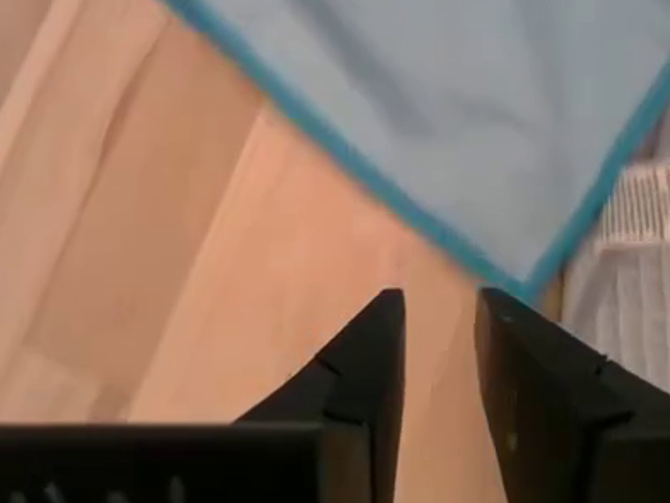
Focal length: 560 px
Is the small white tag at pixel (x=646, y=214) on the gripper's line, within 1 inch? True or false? false
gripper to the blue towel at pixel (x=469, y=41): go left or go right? right
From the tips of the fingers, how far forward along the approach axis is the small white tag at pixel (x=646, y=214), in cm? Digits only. 7.5
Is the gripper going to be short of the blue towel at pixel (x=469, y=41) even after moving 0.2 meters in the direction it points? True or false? false
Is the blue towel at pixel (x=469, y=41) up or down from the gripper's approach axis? up
